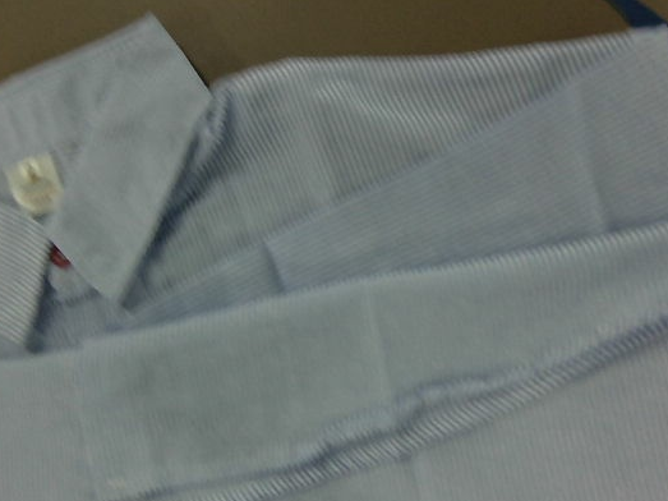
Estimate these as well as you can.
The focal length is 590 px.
Report the depth value at the spot at (47, 78). [meters] -> 0.270
What's the distance to the spot at (623, 421) from the camera position, in meters? -> 0.245
Compute the depth of the spot at (106, 24) in camera coordinates. [meters] -> 0.269
